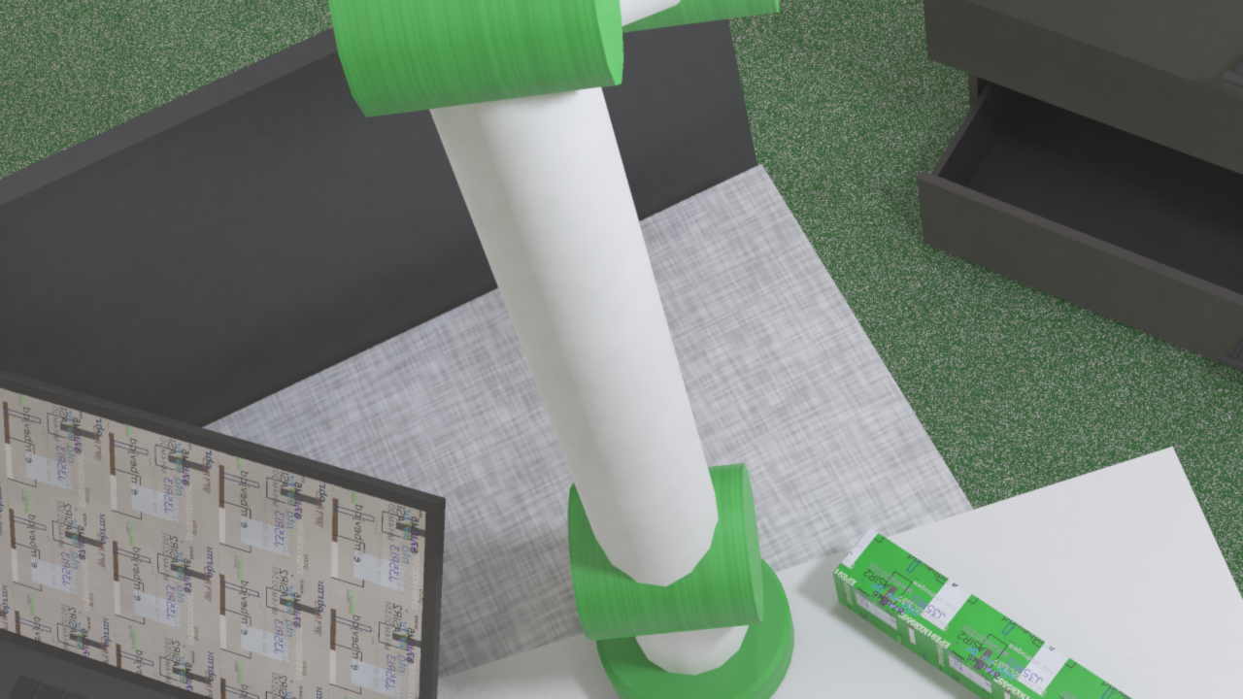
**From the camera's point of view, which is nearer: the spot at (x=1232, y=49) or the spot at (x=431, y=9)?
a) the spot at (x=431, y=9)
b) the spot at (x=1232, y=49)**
a) the spot at (x=431, y=9)

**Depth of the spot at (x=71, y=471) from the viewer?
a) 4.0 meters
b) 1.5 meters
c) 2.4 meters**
b) 1.5 meters

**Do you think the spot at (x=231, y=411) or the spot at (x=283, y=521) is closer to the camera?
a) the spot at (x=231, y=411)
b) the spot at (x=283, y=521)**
b) the spot at (x=283, y=521)

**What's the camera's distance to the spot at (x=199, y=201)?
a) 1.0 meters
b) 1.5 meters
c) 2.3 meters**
b) 1.5 meters

